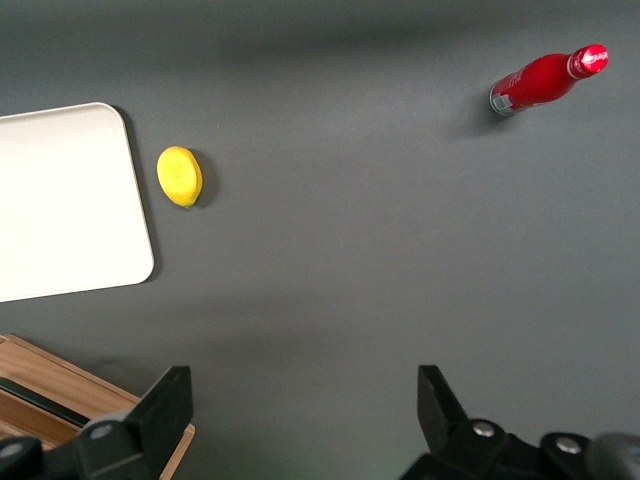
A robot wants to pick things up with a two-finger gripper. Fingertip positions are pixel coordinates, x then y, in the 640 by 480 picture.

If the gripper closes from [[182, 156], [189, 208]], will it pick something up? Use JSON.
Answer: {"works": false, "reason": "finger_hits_object"}

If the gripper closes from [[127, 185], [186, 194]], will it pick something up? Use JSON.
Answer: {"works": false, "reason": "finger_hits_object"}

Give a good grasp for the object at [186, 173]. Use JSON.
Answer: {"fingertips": [[155, 175], [212, 176]]}

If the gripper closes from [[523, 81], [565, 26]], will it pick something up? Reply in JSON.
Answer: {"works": false, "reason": "misses"}

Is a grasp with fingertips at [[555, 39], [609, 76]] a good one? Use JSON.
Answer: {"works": true}

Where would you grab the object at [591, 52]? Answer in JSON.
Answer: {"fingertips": [[562, 45], [575, 93]]}

